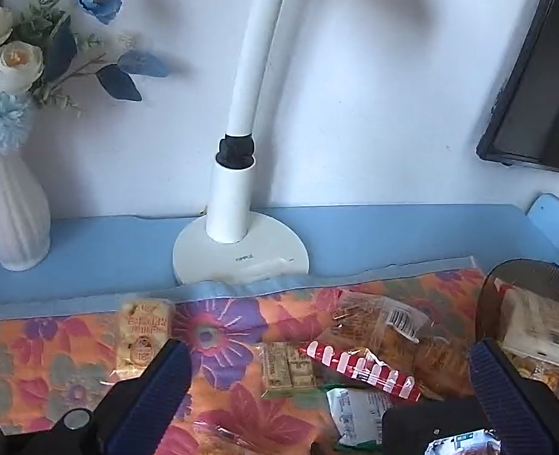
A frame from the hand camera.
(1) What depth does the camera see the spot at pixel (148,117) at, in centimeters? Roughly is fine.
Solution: It's roughly 39 centimeters from the lens.
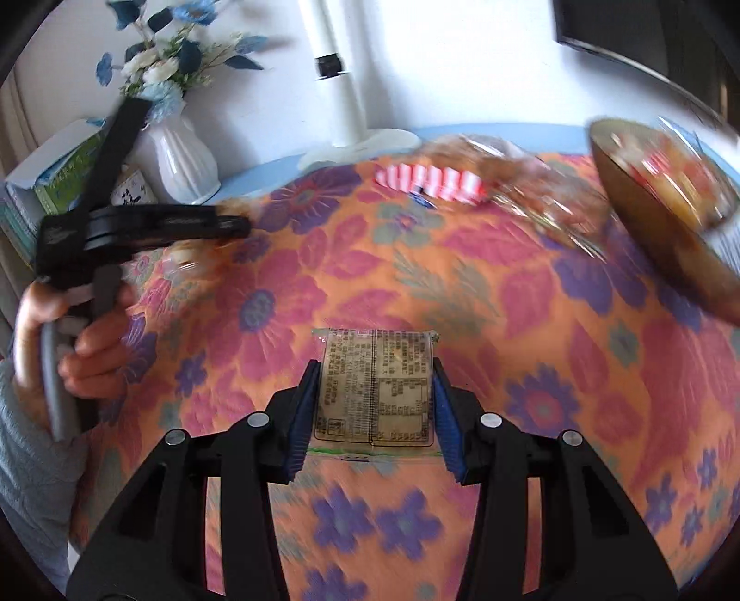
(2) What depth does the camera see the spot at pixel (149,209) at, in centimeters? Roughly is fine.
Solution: It's roughly 12 centimeters from the lens.
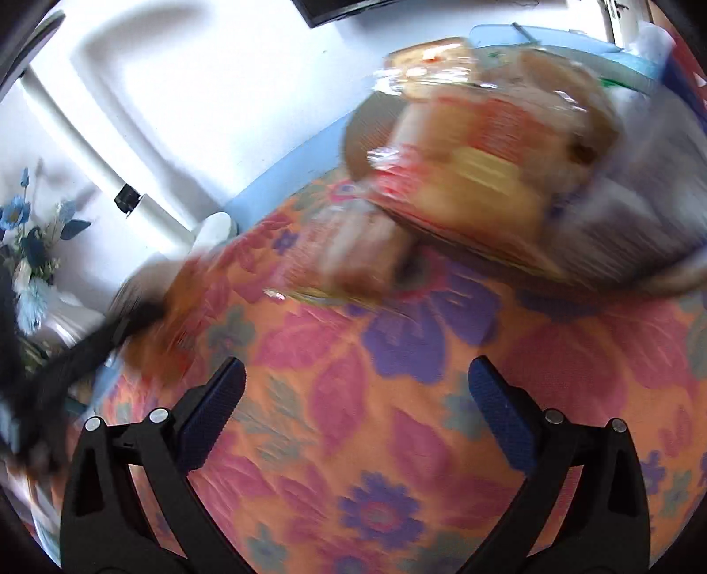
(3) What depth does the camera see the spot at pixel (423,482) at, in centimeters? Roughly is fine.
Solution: It's roughly 10 centimeters from the lens.
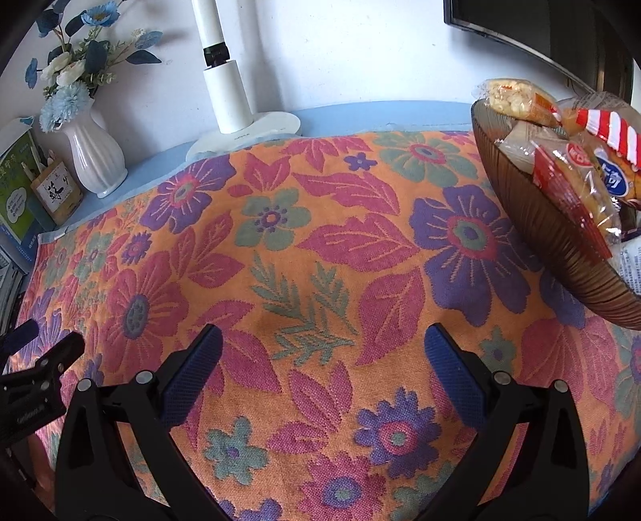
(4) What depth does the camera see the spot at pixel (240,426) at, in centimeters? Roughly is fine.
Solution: It's roughly 10 centimeters from the lens.
